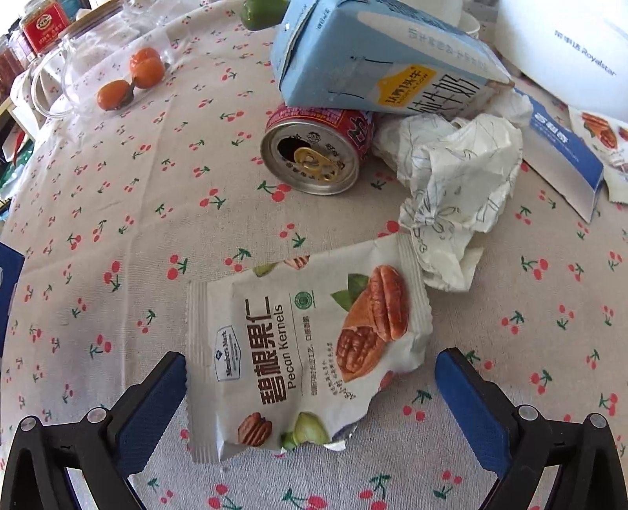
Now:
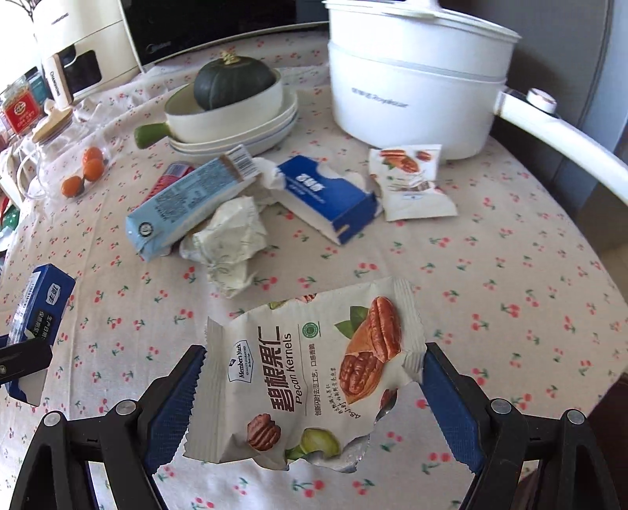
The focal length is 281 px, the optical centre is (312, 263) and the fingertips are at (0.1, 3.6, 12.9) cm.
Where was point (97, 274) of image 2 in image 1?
[170, 221]
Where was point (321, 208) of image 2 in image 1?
[578, 166]
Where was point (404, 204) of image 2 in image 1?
[623, 185]
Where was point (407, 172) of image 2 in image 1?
[605, 146]
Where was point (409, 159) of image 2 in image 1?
[610, 132]
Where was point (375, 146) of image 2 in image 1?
[570, 104]
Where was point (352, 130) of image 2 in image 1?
[538, 76]
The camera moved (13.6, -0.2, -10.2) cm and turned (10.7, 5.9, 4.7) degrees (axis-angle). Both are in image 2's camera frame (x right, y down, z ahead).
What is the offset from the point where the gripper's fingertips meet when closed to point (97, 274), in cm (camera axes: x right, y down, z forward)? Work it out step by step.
Same point in image 1: (170, 221)
Lens distortion: too large to triangulate
Estimated depth ≈ 24.0 cm
Right of the camera ≈ -23.3 cm
Down from the camera ≈ 1.1 cm
Offset = (right, down, depth) - fingertips = (-23.3, 1.1, 24.0) - (0.1, 3.6, 12.9) = (-23.4, -2.5, 11.1) cm
Between the fingers? no
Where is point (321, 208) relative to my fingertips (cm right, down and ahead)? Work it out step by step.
Same point in image 1: (578, 166)
Lens distortion: too large to triangulate
Estimated depth ≈ 22.5 cm
Right of the camera = (x - centre x) · depth / focal length = (321 - 312) · 22.5 / 281 = 0.7 cm
Down from the camera = (y - centre y) · depth / focal length = (208 - 263) · 22.5 / 281 = -4.4 cm
Offset = (right, down, depth) - fingertips = (0.7, -4.4, 22.5) - (0.1, 3.6, 12.9) = (0.6, -8.0, 9.6) cm
Between the fingers? no
